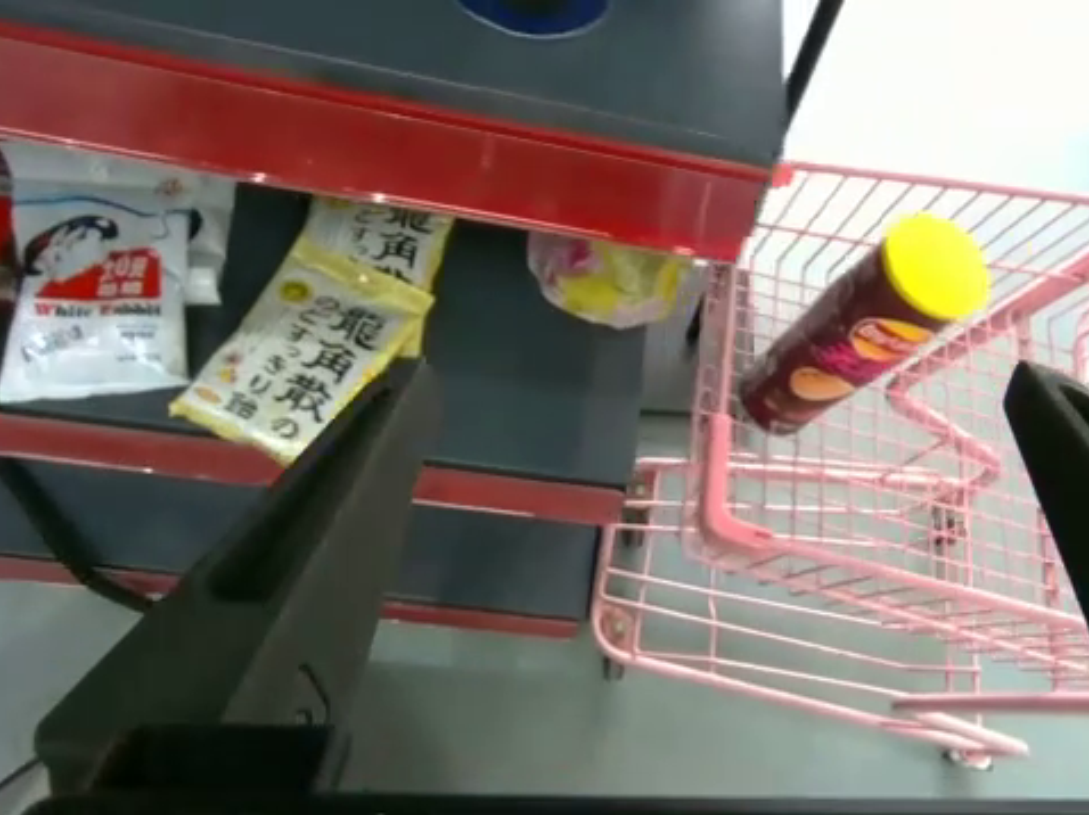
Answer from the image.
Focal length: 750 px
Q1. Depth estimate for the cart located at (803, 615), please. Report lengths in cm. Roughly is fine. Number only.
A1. 114

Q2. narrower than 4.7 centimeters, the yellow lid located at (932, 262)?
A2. Nope

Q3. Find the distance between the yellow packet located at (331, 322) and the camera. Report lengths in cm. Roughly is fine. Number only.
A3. 63

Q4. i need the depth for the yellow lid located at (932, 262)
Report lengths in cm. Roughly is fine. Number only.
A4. 42

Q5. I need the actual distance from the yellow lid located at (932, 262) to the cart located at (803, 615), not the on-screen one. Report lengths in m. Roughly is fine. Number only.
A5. 0.82

